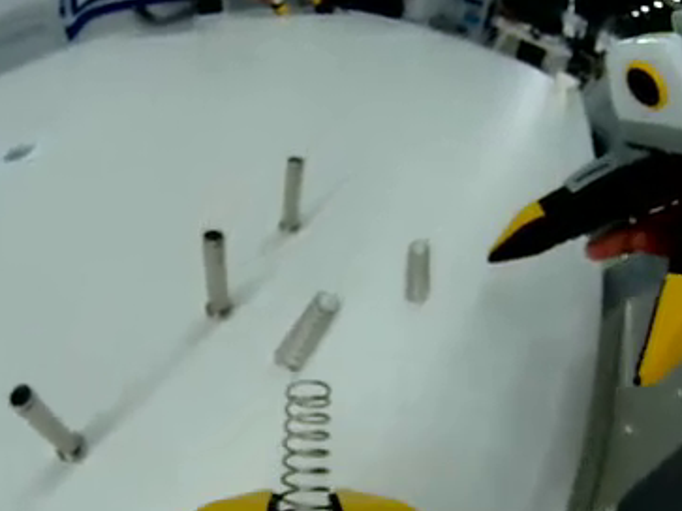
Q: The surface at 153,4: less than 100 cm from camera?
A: no
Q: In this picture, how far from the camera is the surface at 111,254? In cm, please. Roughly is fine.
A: approx. 25 cm
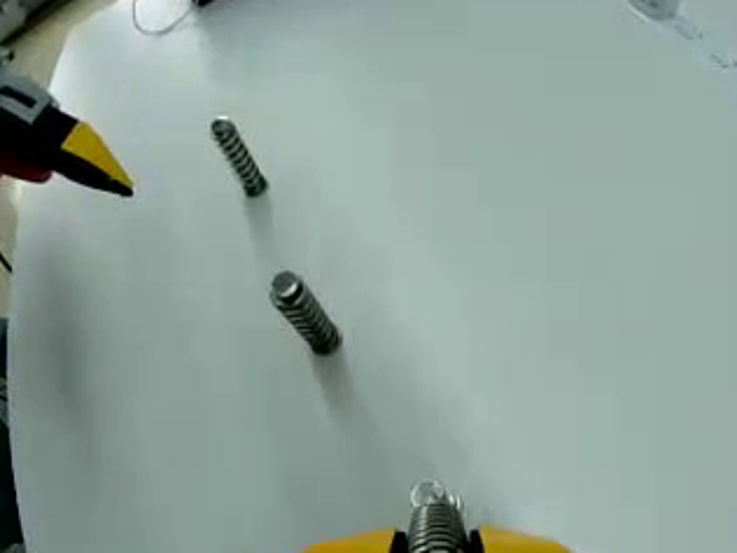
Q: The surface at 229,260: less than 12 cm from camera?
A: no
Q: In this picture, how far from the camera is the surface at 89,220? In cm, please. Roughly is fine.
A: approx. 34 cm
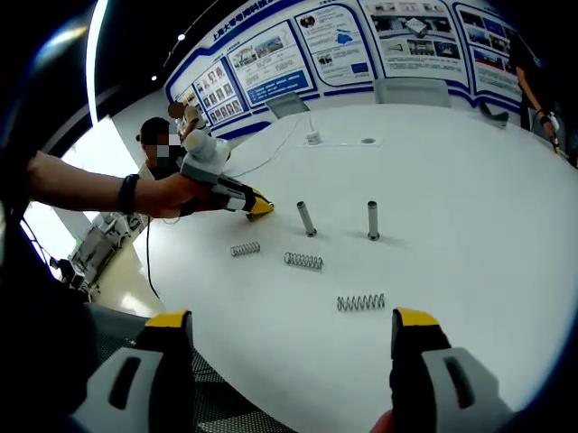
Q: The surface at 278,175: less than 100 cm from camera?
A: yes
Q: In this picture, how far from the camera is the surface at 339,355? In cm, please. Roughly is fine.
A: approx. 15 cm
